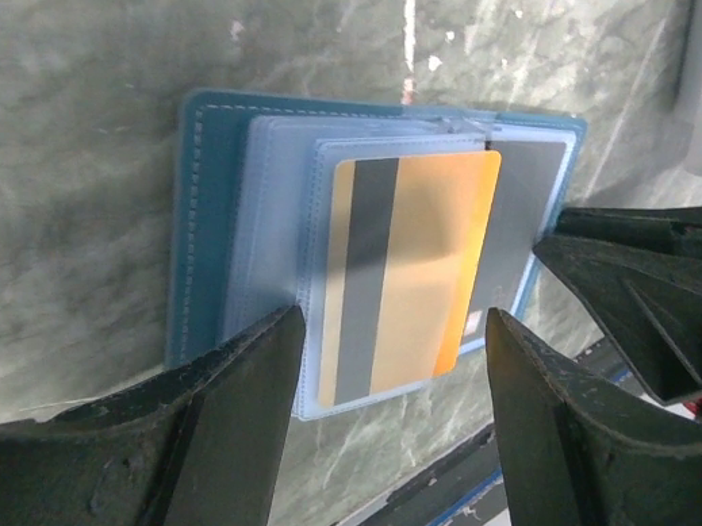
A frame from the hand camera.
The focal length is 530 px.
Q: After going 1 centimeter forward, am I still short of the orange-tan striped card @ [409, 272]? Yes or no?
A: yes
Q: Q: lateral offset of the orange-tan striped card @ [409, 272] from the end effector's fingertips. Use a full sentence.
A: Laterally, the orange-tan striped card @ [409, 272] lies away from the gripper tips by 0.3 centimeters to the left.
